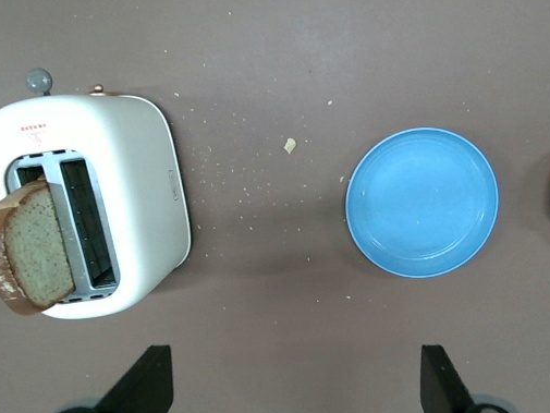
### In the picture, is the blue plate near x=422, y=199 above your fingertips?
Yes

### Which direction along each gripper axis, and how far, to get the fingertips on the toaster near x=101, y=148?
19.9 centimeters left; 8.4 centimeters up; 23.7 centimeters forward

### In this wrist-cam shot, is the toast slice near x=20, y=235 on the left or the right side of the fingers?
Left

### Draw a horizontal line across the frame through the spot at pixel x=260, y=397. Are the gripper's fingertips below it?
No

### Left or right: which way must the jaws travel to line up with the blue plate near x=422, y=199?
Right

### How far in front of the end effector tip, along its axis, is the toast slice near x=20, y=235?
About 19.2 centimeters

